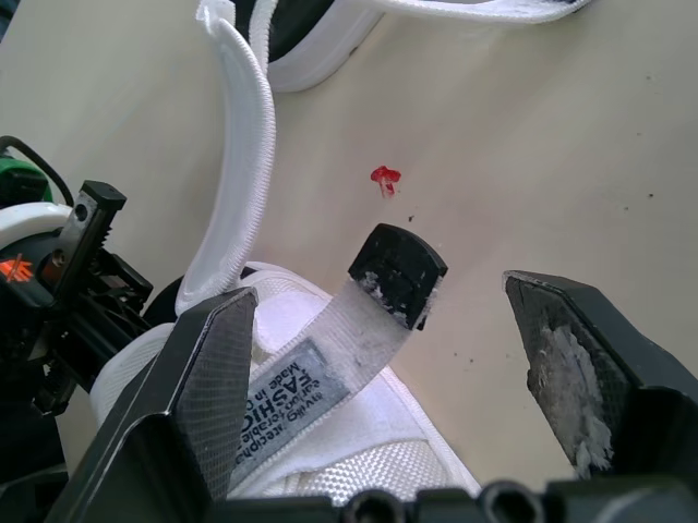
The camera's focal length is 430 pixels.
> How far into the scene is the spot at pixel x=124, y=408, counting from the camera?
2.4 in
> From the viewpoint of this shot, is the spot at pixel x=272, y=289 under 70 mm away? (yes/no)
no
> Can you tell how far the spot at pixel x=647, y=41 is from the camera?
4.9 in
